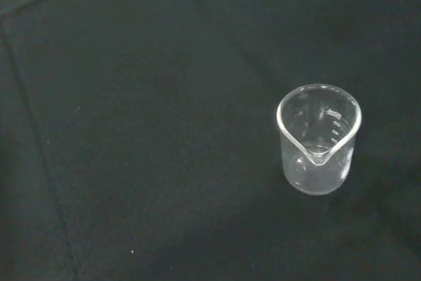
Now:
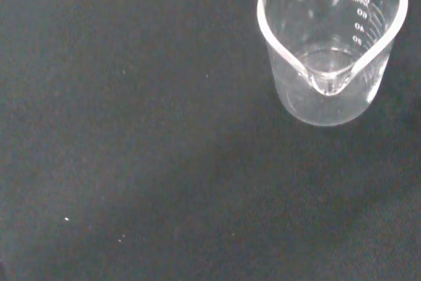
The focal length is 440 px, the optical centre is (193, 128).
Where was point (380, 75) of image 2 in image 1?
[348, 160]
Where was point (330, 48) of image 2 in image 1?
[317, 145]
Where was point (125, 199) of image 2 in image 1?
[175, 239]
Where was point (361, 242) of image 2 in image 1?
[339, 271]
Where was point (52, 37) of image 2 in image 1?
[124, 126]
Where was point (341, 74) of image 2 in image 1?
[325, 154]
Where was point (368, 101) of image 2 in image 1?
[342, 178]
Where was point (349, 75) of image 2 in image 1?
[330, 154]
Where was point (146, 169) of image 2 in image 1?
[190, 218]
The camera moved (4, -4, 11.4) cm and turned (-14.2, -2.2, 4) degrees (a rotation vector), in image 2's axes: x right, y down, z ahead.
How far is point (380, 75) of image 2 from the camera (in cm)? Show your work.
In image 1: (348, 160)
Lens distortion: small
With the camera's turn undone = (348, 160) rotated by (14.2, 2.2, -4) degrees = (368, 38)
Shift in y = 38 − 75 = -37 px
Pixels from centre = 38 − 128 = -90 px
Depth = (focal length × move down − pixels from centre × move ahead) / shift = (440 × (-4) − (-90) × 11.4) / (-37) = (-1760 − (-1026)) / (-37) = -734 / (-37) = 19.8 cm
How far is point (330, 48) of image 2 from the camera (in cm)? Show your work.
In image 1: (317, 145)
Lens distortion: small
With the camera's turn undone = (317, 145) rotated by (14.2, 2.2, -4) degrees = (336, 24)
Shift in y = 24 − 48 = -24 px
Pixels from centre = 24 − 128 = -104 px
Depth = (focal length × move down − pixels from centre × move ahead) / shift = (440 × (-4) − (-104) × 11.4) / (-24) = (-1760 − (-1185.6)) / (-24) = -574.4 / (-24) = 23.9 cm
